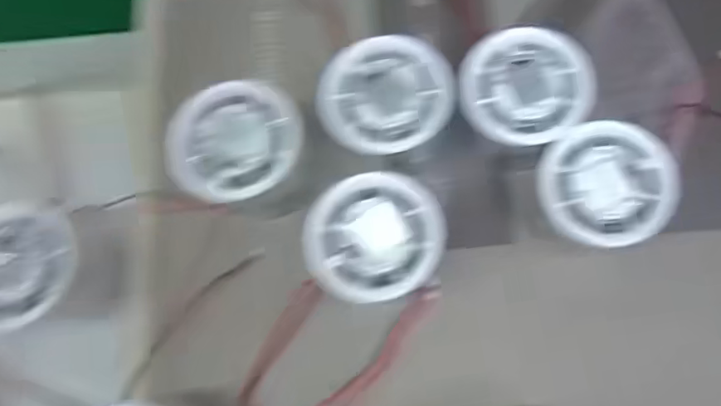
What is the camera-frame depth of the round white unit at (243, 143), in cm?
27.1
